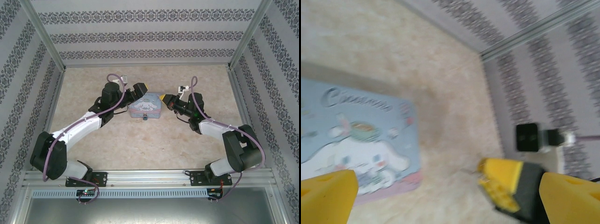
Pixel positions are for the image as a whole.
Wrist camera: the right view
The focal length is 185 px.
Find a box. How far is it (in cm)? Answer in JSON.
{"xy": [357, 140], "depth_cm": 20.4}
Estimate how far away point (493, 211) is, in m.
0.51
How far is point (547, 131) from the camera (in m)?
0.24
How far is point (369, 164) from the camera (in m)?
0.21
